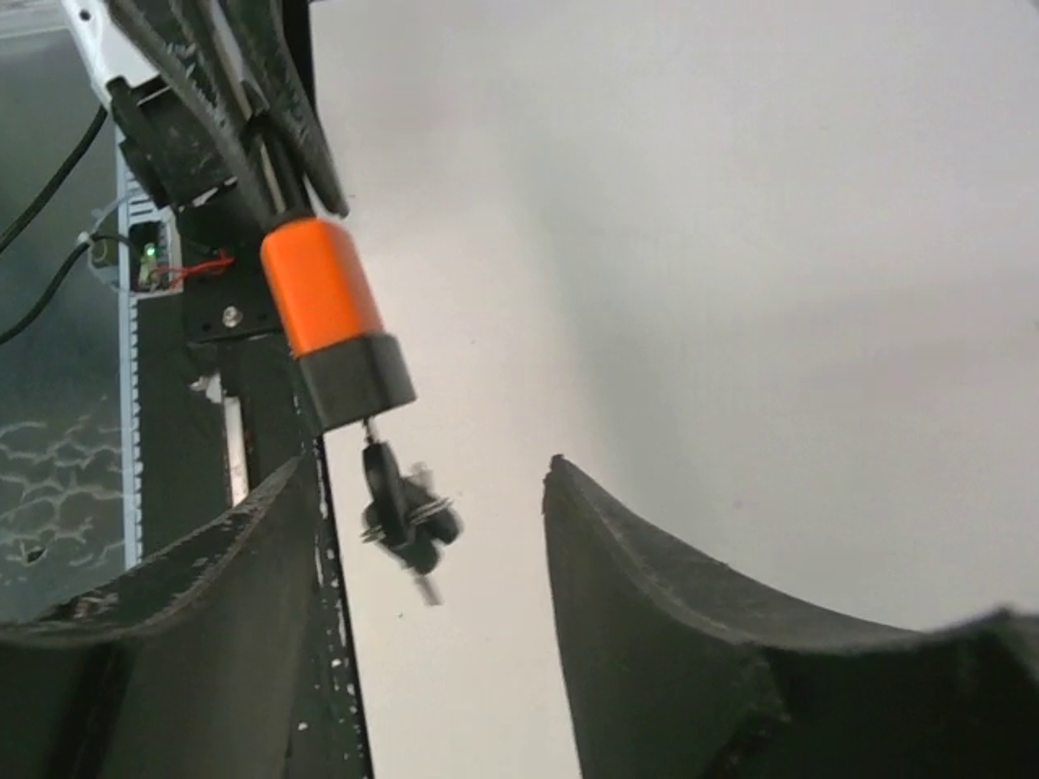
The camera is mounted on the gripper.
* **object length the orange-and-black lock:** 42 millimetres.
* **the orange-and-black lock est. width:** 18 millimetres.
